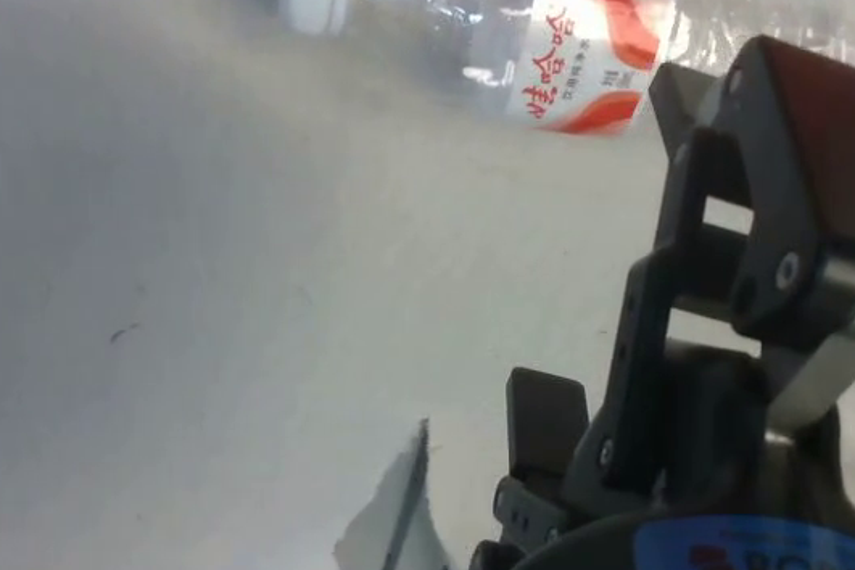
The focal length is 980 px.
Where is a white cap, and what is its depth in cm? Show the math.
Pixel: (314, 8)
Endpoints: (280, 4), (348, 4)
Apparent span = 348 - 280 = 68 px
Physical span ≈ 2.1 cm
Depth = focal length × physical span / apparent span = 980 × 2.1 / 68 = 30.3 cm
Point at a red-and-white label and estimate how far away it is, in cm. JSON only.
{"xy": [599, 29], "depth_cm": 31.5}
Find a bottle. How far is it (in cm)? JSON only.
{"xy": [557, 52], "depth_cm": 31.6}
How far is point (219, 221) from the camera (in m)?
0.401
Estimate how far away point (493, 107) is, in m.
0.327
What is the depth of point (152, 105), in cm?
36.1
